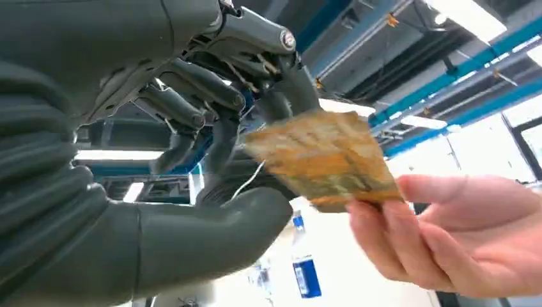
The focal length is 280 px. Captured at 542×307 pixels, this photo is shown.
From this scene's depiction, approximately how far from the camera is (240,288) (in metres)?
0.75

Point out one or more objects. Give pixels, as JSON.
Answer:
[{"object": "orange card", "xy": [323, 160]}]

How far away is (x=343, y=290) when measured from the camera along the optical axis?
34.2cm
